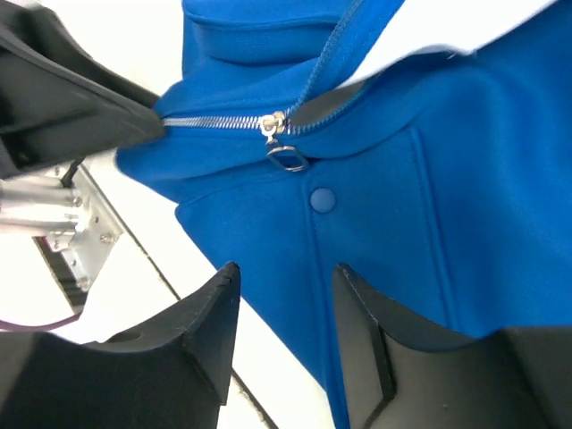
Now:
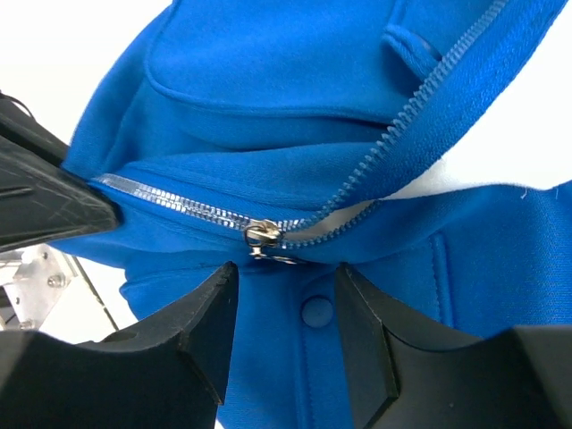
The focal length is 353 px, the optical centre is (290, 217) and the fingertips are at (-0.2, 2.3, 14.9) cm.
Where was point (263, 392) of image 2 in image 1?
[287, 274]
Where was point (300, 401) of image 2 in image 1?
[316, 282]
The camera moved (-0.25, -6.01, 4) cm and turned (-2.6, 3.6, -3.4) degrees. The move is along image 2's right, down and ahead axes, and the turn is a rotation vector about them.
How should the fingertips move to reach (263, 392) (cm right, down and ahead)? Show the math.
In image 1: (287, 274)
Lens distortion: small
Without the rotation = (287, 274) rotated by (2.6, -3.6, 3.4) degrees = (262, 257)
Parallax in y = 257 − 392 = -135 px
Pixels from centre = 257 − 217 = 40 px
Depth = (focal length × move down − pixels from centre × move ahead) / parallax = (353 × (-6.01) − 40 × 4) / (-135) = (-2121.53 − 160) / (-135) = -2281.53 / (-135) = 16.9 cm
Right of the camera = (x − centre x) × depth / focal length = (263 − 290) × 16.9 / 353 = -1.3 cm
Down from the camera = (y − centre y) × depth / focal length = (392 − 217) × 16.9 / 353 = 8.4 cm
Offset = (right, down, depth) − fingertips = (-1.3, 8.4, 16.9) − (-0.2, 2.3, 14.9) = (-1.1, 6.1, 2.0) cm
Is that point where the fingertips would close? no
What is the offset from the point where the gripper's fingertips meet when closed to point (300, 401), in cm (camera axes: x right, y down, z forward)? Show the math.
In image 1: (316, 282)
Lens distortion: small
Without the rotation = (316, 282) rotated by (2.6, -3.6, 3.4) degrees = (290, 266)
Parallax in y = 266 − 401 = -135 px
Pixels from centre = 266 − 217 = 49 px
Depth = (focal length × move down − pixels from centre × move ahead) / parallax = (353 × (-6.01) − 49 × 4) / (-135) = (-2121.53 − 196) / (-135) = -2317.53 / (-135) = 17.2 cm
Right of the camera = (x − centre x) × depth / focal length = (300 − 290) × 17.2 / 353 = 0.5 cm
Down from the camera = (y − centre y) × depth / focal length = (401 − 217) × 17.2 / 353 = 9.0 cm
Offset = (right, down, depth) − fingertips = (0.5, 9.0, 17.2) − (-0.2, 2.3, 14.9) = (0.7, 6.7, 2.3) cm
Is that point where the fingertips would close? no
